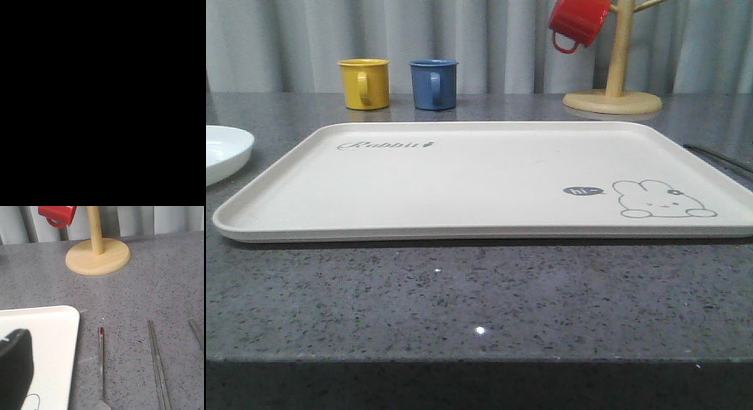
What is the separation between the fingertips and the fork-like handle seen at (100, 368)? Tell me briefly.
Approximately 30 cm.
